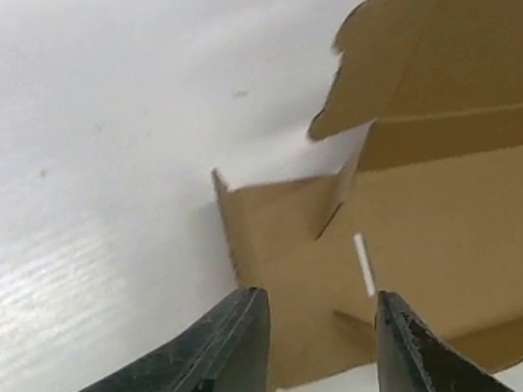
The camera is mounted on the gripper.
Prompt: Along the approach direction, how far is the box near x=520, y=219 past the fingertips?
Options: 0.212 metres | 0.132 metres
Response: 0.132 metres

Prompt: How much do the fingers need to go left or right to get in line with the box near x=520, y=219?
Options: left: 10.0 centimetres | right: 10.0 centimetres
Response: right: 10.0 centimetres

